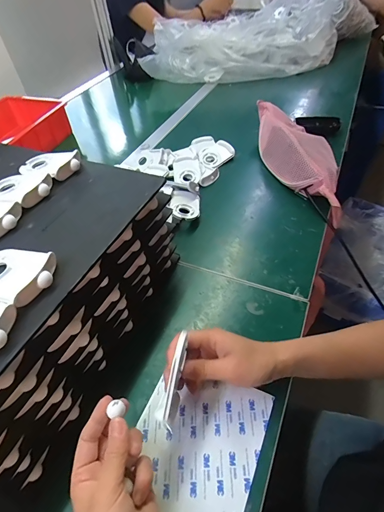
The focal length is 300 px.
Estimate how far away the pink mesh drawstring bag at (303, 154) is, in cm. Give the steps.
Endpoints: (258, 101), (338, 207)
Real span: about 28.5 cm
Span in pixels = sqrt((338 - 258)^2 + (207 - 101)^2) = 133 px
Depth = focal length * real span / span in pixels = 300 * 28.5 / 133 = 64.3 cm
